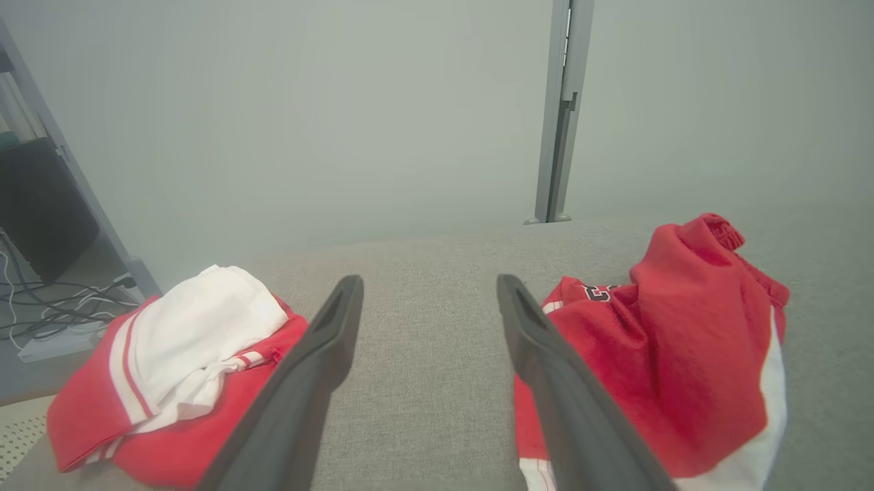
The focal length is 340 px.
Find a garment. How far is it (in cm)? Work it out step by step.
Position in the image: (674, 335)
Edge pixels: (638, 264), (778, 446)
Apparent size = sqrt((778 - 638)^2 + (446 - 264)^2) = 230 px
Actual size: about 12.7 cm
Depth = focal length * actual size / apparent size = 340 * 12.7 / 230 = 18.8 cm
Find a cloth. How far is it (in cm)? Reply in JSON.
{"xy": [216, 329], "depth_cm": 27.8}
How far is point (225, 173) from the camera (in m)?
0.685
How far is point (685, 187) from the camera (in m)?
0.760
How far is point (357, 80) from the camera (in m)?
0.611
